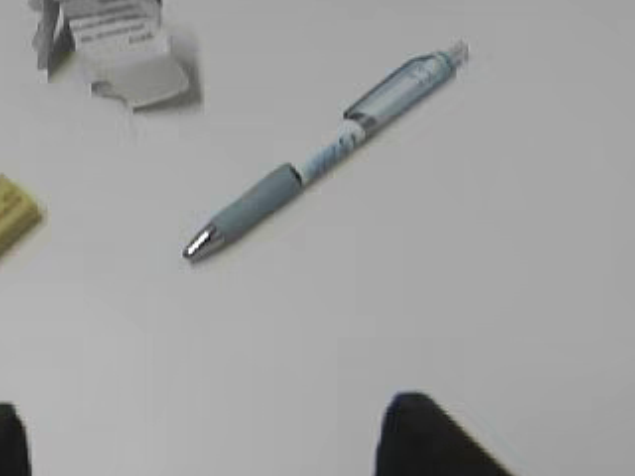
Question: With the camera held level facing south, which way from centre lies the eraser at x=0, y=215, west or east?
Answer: east

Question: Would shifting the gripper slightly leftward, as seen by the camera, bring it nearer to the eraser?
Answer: yes

